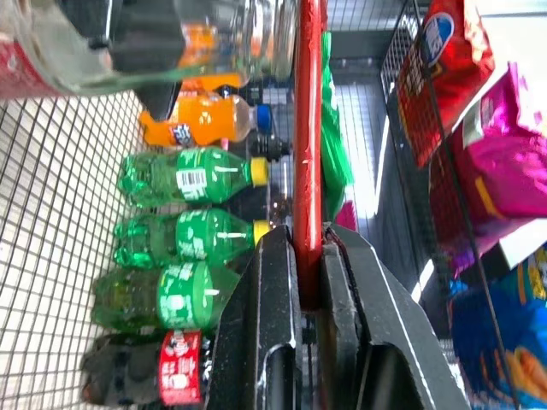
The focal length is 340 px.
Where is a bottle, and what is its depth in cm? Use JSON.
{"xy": [197, 175], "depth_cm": 34.1}
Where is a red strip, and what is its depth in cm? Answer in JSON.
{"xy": [308, 51], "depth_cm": 8.8}
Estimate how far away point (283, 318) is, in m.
0.063
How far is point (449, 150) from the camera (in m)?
0.359
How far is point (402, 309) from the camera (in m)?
0.064
